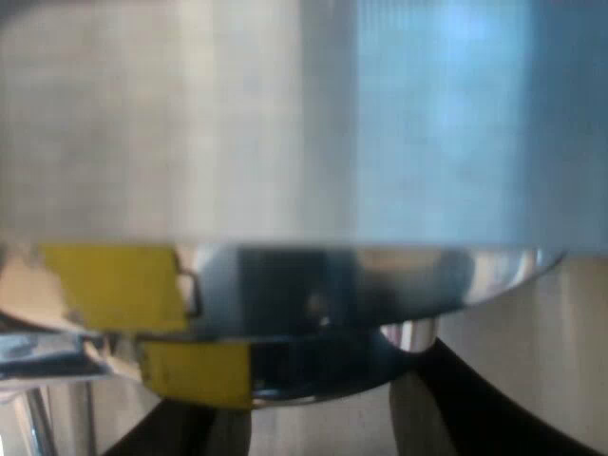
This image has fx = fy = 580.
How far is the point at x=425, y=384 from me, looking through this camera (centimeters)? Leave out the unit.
8
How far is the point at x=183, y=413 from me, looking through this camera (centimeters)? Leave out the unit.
8
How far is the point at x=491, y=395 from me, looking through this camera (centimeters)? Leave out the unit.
8
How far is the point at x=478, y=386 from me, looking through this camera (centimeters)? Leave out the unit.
8
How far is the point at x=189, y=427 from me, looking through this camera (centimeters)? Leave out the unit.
8
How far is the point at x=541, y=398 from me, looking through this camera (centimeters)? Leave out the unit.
17
